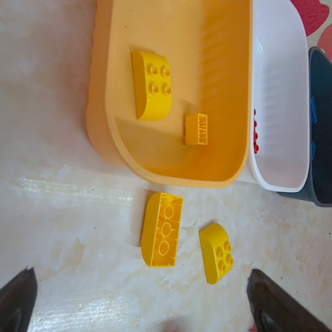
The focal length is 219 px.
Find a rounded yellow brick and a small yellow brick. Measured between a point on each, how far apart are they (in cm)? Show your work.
Rounded yellow brick: at (151, 85), depth ~ 20.4 cm
Small yellow brick: at (198, 129), depth ~ 24.2 cm
Offset in the image plane ~ 6.4 cm
Depth offset = 24.2 - 20.4 = 3.8 cm
Total distance = sqrt(offset in the image plane**2 + depth offset**2) = sqrt(6.4**2 + 3.8**2) = 7.4 cm
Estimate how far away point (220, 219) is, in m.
0.298
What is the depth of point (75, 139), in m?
0.187
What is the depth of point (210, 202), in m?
0.288
